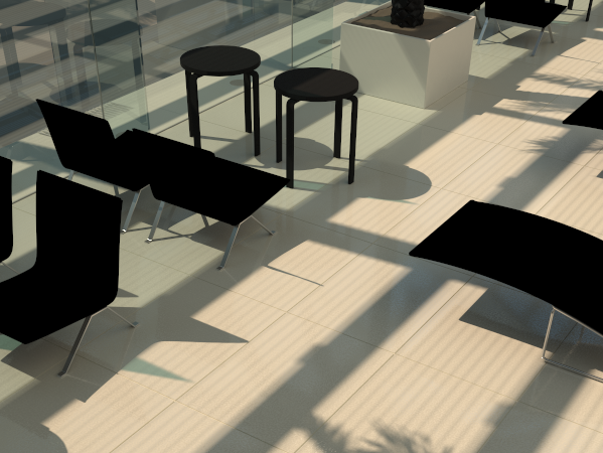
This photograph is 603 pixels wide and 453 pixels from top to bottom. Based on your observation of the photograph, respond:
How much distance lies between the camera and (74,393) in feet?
16.6

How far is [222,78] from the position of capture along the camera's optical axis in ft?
29.8

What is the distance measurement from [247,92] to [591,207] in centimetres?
320

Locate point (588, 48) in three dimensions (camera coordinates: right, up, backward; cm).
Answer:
(334, 201, -1082)

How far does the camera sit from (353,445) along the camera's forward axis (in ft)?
15.3

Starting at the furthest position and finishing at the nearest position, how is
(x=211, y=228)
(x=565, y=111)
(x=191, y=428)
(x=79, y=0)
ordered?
(x=565, y=111)
(x=79, y=0)
(x=211, y=228)
(x=191, y=428)

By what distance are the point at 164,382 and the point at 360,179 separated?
3.10 m

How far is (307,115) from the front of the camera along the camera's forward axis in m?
8.89

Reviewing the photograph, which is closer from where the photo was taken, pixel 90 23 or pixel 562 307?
pixel 562 307

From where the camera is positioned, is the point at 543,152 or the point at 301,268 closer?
the point at 301,268

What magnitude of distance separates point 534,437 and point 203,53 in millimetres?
4647

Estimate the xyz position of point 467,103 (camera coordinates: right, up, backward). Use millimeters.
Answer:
(1669, 1203, -9235)

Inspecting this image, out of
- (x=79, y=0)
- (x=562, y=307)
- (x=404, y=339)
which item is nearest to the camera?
(x=562, y=307)

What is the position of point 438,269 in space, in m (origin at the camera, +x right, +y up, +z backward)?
(0.98, -0.31, -6.35)

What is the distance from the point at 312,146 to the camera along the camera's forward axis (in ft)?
27.0

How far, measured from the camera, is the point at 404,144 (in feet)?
27.3

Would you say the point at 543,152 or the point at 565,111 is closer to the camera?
the point at 543,152

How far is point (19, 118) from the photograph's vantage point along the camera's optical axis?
705 centimetres

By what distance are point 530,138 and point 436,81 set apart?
1192 mm

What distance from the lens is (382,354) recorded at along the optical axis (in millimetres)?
5420

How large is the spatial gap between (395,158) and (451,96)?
1.70 metres

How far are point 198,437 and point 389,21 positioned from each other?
5.87 meters

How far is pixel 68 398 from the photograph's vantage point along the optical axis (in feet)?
16.4
